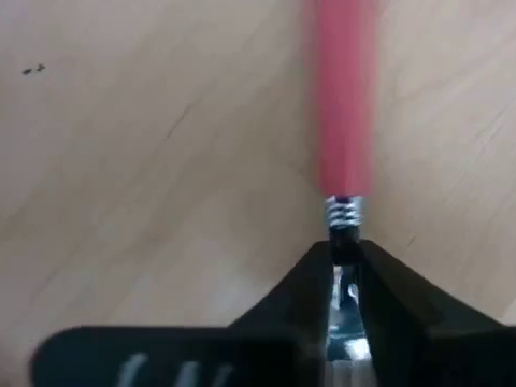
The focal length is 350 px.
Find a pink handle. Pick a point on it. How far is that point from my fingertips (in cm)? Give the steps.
Where the fingertips would meet: at (340, 252), depth ~ 10.9 cm
Pink handle: at (345, 38), depth ~ 10.5 cm
Forward = object depth - fingertip depth = 10.5 - 10.9 = -0.4 cm
Right of the fingertips ~ 0.1 cm
Down from the fingertips ~ -6.6 cm
Total distance = sqrt(forward**2 + right**2 + down**2) = sqrt((-0.4)**2 + 0.1**2 + (-6.6)**2) = 6.6 cm
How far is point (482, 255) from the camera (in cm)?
12.2
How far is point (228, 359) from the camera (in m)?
0.035
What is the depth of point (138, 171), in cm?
12.3
